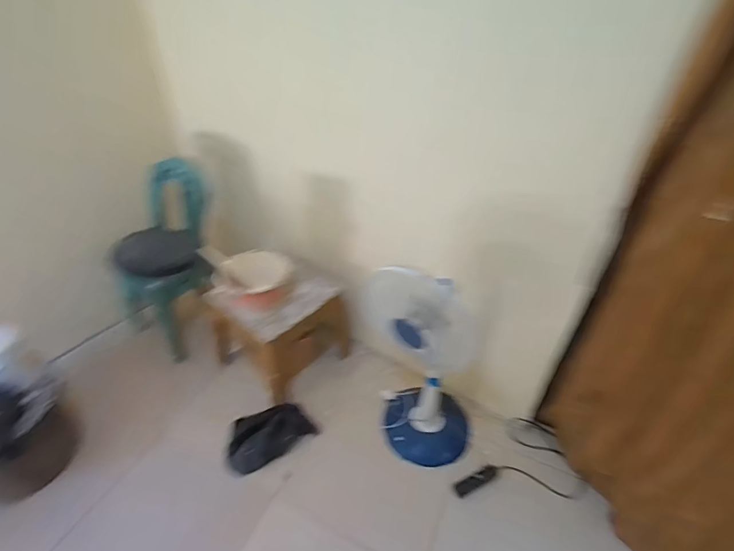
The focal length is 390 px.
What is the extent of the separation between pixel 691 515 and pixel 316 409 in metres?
1.40

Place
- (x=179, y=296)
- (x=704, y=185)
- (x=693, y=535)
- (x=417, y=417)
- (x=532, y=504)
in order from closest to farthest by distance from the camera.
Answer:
(x=704, y=185) → (x=693, y=535) → (x=532, y=504) → (x=417, y=417) → (x=179, y=296)

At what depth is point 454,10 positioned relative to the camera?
3.952 feet

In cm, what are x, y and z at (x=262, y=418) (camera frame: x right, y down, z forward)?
(-45.7, 62.8, 172.7)

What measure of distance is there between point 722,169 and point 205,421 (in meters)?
2.32

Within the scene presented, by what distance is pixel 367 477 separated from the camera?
1.68m

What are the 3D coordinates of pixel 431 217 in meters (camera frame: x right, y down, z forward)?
(0.263, -0.237, 1.611)

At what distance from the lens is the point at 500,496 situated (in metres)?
1.55

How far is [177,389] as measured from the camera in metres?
2.12

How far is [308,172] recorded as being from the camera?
1.78 meters

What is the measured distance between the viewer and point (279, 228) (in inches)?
76.48

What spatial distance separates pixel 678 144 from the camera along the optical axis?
934 mm

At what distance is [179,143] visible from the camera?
6.247 ft

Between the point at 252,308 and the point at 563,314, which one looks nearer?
the point at 563,314

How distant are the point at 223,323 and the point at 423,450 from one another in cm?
119.7

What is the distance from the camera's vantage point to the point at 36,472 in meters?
1.58

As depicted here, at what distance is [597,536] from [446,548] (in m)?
0.54

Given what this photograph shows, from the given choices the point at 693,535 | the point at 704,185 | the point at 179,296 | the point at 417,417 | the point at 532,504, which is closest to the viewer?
the point at 704,185

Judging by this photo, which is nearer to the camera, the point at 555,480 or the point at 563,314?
the point at 563,314

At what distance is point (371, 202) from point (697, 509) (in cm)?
152.1

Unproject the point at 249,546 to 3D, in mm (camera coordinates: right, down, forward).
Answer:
(-424, 982, 1429)

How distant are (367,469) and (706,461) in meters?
1.16

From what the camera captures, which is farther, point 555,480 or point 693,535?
point 555,480
